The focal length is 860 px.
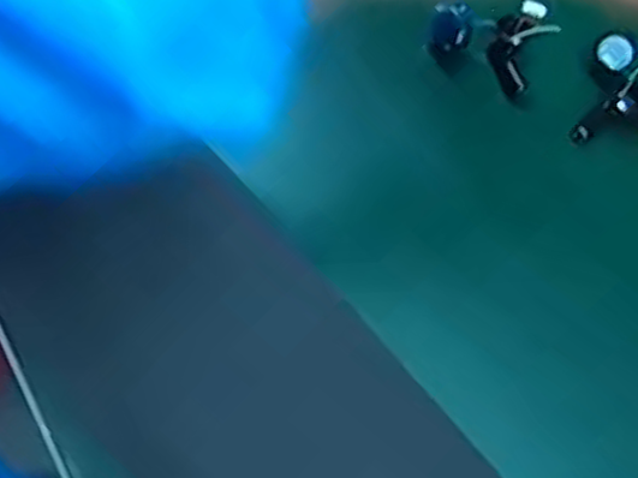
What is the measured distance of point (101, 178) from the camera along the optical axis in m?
0.196

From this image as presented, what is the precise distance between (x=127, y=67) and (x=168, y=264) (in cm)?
12.9

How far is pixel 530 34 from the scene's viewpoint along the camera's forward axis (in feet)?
1.047

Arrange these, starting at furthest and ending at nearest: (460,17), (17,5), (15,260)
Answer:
(460,17), (15,260), (17,5)

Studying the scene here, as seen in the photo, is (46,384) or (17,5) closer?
(17,5)

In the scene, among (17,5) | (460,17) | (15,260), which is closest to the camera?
(17,5)

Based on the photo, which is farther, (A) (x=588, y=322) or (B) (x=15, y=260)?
(A) (x=588, y=322)

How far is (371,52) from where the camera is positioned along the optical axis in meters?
0.329

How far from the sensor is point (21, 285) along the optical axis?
0.853ft

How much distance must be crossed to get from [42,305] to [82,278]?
1.5 centimetres

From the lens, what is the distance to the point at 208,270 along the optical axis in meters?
0.284

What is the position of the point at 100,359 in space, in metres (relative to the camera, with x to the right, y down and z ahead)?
(-0.069, 0.038, 0.267)

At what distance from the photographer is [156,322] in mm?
274

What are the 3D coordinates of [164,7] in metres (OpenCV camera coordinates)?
(-0.028, -0.041, 0.152)

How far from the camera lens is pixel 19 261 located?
0.259m

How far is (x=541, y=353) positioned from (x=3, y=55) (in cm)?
24.6

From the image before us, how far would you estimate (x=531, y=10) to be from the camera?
321mm

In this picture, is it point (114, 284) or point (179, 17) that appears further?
point (114, 284)

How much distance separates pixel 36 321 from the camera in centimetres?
26.1

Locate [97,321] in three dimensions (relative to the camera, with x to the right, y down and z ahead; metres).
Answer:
(-0.070, 0.026, 0.268)

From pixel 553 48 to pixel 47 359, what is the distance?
8.43 inches

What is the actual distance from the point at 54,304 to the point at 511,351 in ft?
0.589
